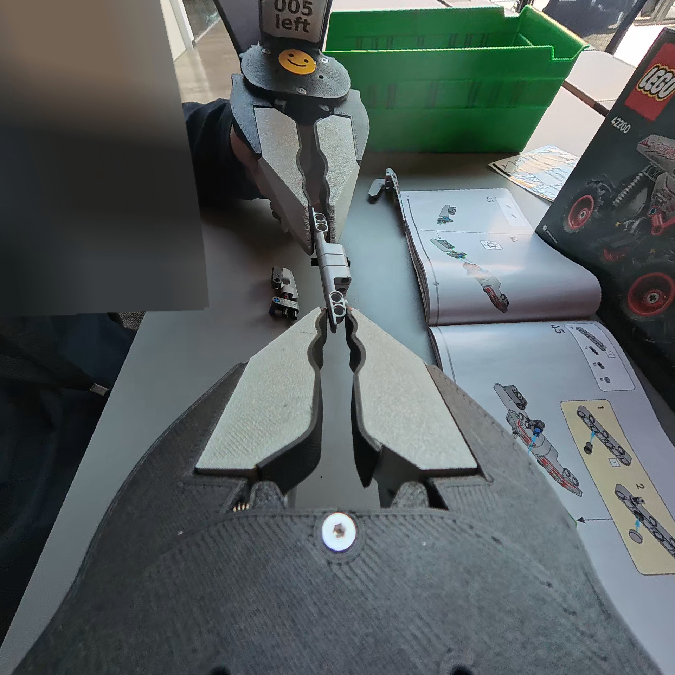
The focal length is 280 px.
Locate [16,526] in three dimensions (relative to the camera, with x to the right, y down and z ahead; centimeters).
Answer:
(-24.3, 14.3, 21.4)

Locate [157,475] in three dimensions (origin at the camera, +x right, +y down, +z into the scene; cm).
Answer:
(-4.0, 3.0, 6.2)

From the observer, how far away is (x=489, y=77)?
307mm

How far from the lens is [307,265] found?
26.9cm

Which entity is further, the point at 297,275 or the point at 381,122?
the point at 381,122

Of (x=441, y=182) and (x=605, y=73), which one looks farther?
(x=605, y=73)

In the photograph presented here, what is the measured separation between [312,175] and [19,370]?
0.891 feet

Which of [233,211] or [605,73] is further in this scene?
[605,73]

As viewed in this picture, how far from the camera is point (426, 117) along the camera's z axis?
13.60 inches

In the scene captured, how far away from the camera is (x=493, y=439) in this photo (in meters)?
0.07

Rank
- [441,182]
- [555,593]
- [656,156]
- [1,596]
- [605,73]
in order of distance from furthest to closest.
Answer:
1. [605,73]
2. [441,182]
3. [1,596]
4. [656,156]
5. [555,593]

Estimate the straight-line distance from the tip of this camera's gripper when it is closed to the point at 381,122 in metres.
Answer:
0.33

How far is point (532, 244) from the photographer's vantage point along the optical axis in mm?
261

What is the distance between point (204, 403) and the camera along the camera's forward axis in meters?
0.08

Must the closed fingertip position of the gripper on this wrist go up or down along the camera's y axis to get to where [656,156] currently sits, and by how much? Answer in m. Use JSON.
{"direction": "up", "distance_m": 0.097}

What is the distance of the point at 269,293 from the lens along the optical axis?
0.25 meters

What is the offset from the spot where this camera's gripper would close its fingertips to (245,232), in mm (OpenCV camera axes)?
(-97, -96, 146)

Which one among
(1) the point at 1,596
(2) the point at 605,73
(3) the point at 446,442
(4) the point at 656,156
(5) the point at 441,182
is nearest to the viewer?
(3) the point at 446,442

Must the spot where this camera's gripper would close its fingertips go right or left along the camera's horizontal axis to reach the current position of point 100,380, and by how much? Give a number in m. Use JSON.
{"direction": "left", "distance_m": 0.234}

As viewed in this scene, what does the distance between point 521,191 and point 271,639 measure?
417 mm

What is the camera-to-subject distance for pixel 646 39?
9.190 feet

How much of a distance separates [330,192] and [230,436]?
0.15 meters

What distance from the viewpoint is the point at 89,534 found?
15.5cm

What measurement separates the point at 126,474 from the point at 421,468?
18.9 cm

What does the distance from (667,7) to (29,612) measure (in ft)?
20.85

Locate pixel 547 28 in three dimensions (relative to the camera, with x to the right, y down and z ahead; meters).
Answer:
(0.258, -0.380, 0.348)

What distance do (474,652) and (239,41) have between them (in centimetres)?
134.9
